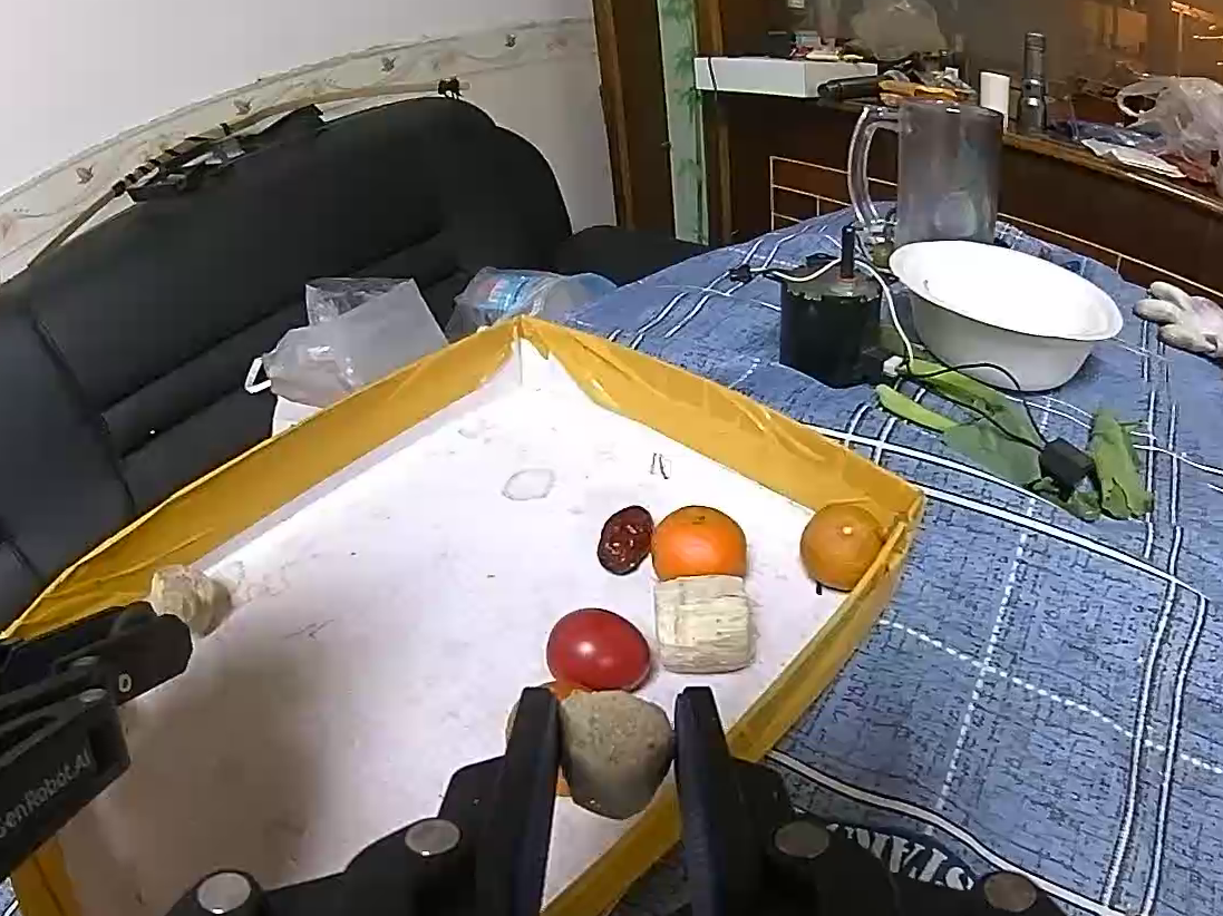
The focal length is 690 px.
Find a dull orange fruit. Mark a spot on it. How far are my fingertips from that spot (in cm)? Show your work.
Where the fingertips would meet: at (615, 727), depth ≈ 12.9 cm
Dull orange fruit: at (838, 544), depth ≈ 23.4 cm
Forward = object depth - fingertip depth = 23.4 - 12.9 = 10.5 cm
Right of the fingertips ≈ 8.0 cm
Down from the fingertips ≈ -3.4 cm
Total distance = √(forward² + right² + down²) = √(10.5² + 8.0² + (-3.4)²) = 13.6 cm
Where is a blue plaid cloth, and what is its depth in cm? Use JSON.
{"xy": [1185, 715], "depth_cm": 18.2}
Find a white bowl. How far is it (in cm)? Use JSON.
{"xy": [1006, 308], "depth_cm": 37.7}
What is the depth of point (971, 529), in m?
0.255
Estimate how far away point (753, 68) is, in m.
0.841
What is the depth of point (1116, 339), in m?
0.388
